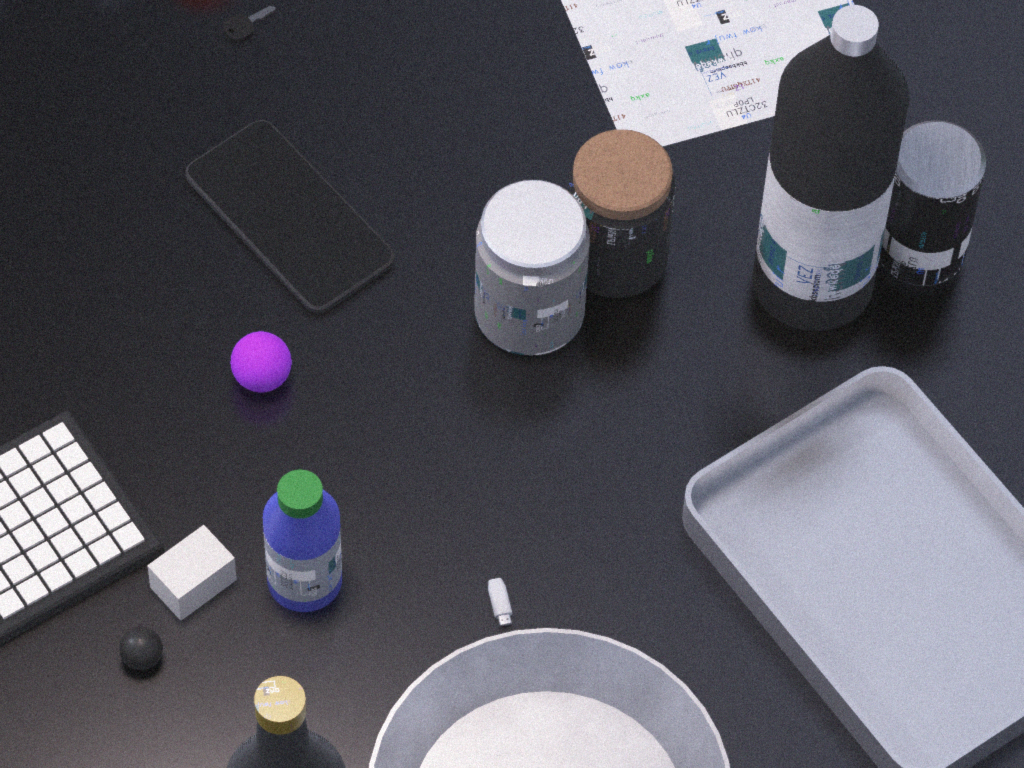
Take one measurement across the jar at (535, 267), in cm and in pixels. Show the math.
Real size ~ 7.8 cm
Edges: (475, 265), (587, 269)
Apparent size = sqrt((587 - 475)**2 + (269 - 265)**2) = 112 px
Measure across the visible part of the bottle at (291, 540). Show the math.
Real size ~ 5.1 cm
Edges: (264, 542), (340, 539)
Apparent size = sqrt((340 - 264)**2 + (542 - 539)**2) = 76 px
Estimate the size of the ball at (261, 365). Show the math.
Real size ~ 4.1 cm
Edges: (261, 332), (261, 391)
Apparent size = 391 - 332 = 59 px
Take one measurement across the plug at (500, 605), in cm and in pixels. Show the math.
Real size ~ 3.3 cm
Edges: (494, 579), (505, 624)
Apparent size = sqrt((505 - 494)**2 + (624 - 579)**2) = 46 px
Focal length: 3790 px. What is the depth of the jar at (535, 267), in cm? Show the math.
Depth = focal length * real size / apparent size = 3790 * 7.8 / 112 = 263.9 cm
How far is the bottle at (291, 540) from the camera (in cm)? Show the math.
Depth = focal length * real size / apparent size = 3790 * 5.1 / 76 = 254.3 cm
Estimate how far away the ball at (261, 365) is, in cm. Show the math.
Depth = focal length * real size / apparent size = 3790 * 4.1 / 59 = 263.4 cm
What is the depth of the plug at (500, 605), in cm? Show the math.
Depth = focal length * real size / apparent size = 3790 * 3.3 / 46 = 271.9 cm
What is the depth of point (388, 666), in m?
2.58
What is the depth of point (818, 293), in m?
2.68
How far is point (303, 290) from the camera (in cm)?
272.2
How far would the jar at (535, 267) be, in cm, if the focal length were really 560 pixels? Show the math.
Depth = focal length * real size / apparent size = 560 * 7.8 / 112 = 39.0 cm
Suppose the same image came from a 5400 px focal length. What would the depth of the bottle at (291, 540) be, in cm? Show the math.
Depth = focal length * real size / apparent size = 5400 * 5.1 / 76 = 362.4 cm
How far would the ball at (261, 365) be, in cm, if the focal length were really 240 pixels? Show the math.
Depth = focal length * real size / apparent size = 240 * 4.1 / 59 = 16.7 cm
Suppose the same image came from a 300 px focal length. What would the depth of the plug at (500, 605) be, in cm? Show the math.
Depth = focal length * real size / apparent size = 300 * 3.3 / 46 = 21.5 cm
